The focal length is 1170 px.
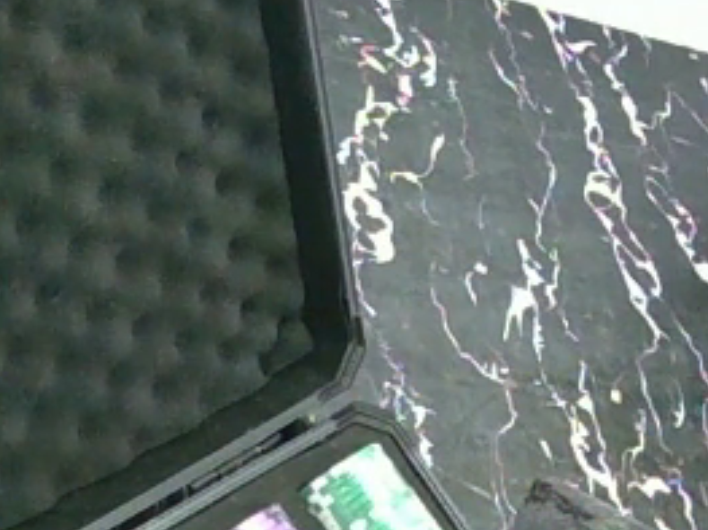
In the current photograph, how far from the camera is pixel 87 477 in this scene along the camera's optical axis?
1.245ft

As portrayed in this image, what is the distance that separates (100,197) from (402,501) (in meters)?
0.15

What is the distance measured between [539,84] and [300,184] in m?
0.29

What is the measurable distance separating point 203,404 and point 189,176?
0.08 metres

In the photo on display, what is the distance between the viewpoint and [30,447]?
364 millimetres

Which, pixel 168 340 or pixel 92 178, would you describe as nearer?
pixel 92 178

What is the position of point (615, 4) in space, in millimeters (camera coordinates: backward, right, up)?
(-751, 154, 157)

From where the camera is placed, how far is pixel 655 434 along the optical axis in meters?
0.59

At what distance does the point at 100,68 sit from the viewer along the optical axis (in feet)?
1.22

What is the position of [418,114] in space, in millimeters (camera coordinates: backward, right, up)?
(-627, 31, 77)

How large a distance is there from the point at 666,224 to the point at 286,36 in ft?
1.10

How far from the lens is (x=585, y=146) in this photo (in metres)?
0.68

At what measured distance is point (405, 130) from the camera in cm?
61.6

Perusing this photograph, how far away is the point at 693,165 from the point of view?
0.72 metres

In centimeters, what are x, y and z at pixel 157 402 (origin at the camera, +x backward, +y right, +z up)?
(-40.1, -6.9, -4.8)

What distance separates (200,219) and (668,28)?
458 mm

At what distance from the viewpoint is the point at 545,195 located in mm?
643

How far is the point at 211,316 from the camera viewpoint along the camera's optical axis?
419 mm

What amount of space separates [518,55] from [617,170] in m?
0.09
